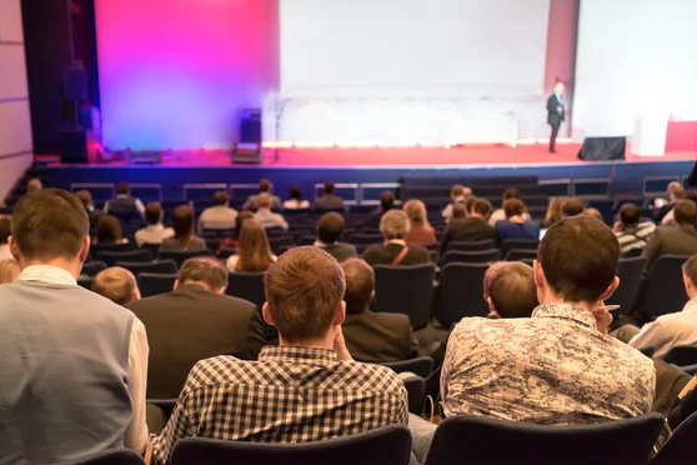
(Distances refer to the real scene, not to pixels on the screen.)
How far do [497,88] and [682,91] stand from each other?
161 inches

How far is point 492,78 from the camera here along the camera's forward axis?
1468 centimetres

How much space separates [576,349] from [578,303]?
0.17m

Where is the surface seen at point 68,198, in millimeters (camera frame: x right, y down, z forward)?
(-877, -107, 2224)

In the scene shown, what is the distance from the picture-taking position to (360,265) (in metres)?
3.42

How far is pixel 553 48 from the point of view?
14900mm

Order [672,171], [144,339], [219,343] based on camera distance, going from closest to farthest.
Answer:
[144,339]
[219,343]
[672,171]

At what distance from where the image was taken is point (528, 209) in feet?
37.4

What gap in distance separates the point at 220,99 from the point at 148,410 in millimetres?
12244

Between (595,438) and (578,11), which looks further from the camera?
(578,11)

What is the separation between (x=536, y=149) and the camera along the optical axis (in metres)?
14.4

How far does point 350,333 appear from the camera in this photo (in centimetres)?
339

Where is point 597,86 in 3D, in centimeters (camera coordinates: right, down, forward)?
(523, -305, 1500)

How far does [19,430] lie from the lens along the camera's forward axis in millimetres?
1966

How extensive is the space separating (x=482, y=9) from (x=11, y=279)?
12516mm

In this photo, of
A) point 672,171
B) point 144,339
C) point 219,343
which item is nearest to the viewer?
point 144,339

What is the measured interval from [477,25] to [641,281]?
10059 millimetres

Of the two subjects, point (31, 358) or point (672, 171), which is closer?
point (31, 358)

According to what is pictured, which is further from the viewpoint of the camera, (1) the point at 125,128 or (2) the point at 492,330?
(1) the point at 125,128

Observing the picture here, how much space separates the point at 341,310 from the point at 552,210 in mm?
5572

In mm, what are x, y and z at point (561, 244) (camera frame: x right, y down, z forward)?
(625, 35, 2096)

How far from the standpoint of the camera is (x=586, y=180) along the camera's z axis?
1274 centimetres

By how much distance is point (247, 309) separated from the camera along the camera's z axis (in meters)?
3.22
